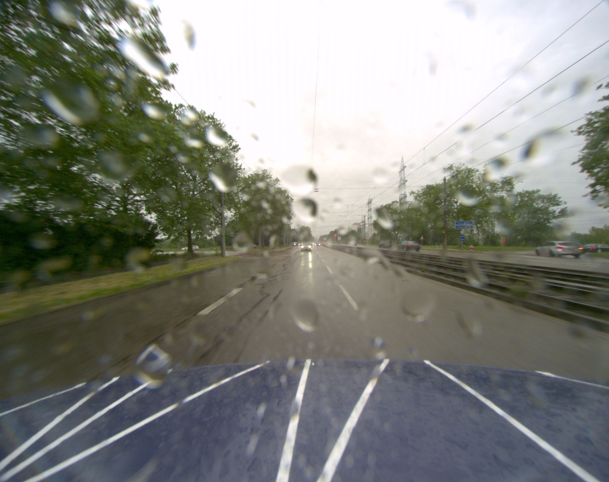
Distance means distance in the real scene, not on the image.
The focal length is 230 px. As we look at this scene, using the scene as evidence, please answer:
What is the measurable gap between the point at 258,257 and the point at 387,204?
54.3m

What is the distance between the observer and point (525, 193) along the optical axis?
189ft

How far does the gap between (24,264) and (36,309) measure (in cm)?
890

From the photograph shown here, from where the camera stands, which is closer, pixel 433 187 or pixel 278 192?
pixel 433 187

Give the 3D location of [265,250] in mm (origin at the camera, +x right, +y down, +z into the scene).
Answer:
(-7259, 1849, 43975)

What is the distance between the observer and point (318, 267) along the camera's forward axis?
14264 millimetres

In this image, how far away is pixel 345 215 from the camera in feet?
123

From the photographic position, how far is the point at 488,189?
37676 millimetres

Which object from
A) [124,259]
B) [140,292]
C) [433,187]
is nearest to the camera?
[140,292]

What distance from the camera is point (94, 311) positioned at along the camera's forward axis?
6.28 metres

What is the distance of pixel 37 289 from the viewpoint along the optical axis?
9.78 meters

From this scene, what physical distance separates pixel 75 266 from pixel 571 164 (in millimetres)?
40936

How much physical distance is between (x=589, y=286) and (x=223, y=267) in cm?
1821

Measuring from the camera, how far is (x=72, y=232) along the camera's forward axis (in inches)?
600

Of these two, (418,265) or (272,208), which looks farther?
(272,208)

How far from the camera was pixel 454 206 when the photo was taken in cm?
3635

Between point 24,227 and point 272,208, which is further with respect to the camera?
point 272,208

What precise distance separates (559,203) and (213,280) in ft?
256

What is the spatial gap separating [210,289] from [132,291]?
2633mm

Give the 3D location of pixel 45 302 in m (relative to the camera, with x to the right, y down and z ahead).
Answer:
(-7.68, 1.82, 6.99)

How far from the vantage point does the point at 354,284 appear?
867 cm

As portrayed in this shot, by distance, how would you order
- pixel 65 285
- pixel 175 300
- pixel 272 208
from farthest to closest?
pixel 272 208 → pixel 65 285 → pixel 175 300

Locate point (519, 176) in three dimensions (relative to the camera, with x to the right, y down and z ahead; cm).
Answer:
(3378, -1008, 3552)
